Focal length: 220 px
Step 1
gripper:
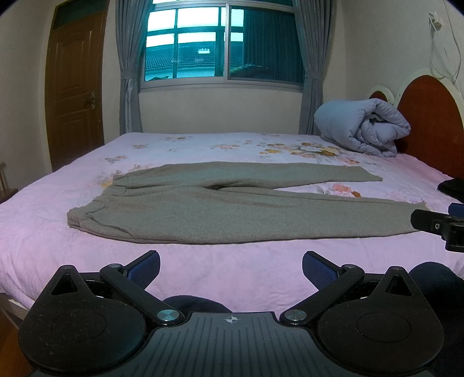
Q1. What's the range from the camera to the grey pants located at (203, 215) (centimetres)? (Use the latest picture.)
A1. 39.9

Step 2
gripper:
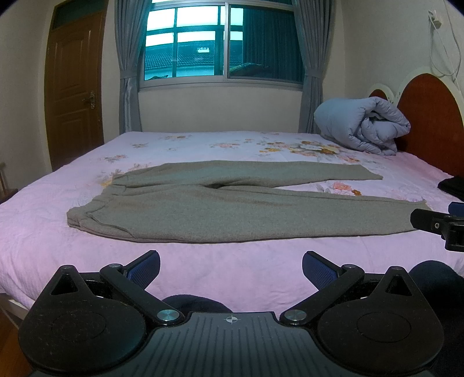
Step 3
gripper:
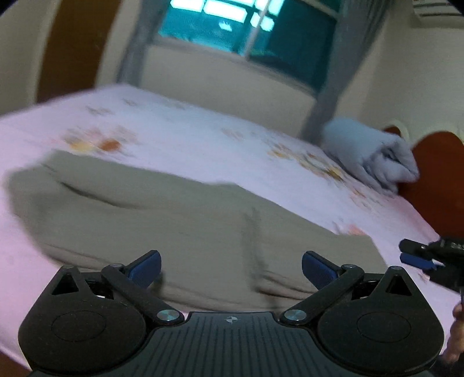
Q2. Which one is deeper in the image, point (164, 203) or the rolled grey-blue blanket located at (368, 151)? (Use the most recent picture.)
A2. rolled grey-blue blanket located at (368, 151)

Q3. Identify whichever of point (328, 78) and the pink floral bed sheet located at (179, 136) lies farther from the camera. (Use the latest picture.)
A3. point (328, 78)

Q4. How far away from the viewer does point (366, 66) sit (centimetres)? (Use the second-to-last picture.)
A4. 140.0

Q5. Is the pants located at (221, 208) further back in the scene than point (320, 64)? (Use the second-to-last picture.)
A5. nope

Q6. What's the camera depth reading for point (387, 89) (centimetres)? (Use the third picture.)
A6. 139.5

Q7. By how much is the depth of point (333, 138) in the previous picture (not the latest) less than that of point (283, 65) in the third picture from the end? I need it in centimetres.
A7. 49.2

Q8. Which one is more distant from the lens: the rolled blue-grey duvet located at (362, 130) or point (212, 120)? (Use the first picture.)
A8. point (212, 120)

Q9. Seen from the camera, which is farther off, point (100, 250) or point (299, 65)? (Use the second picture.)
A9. point (299, 65)

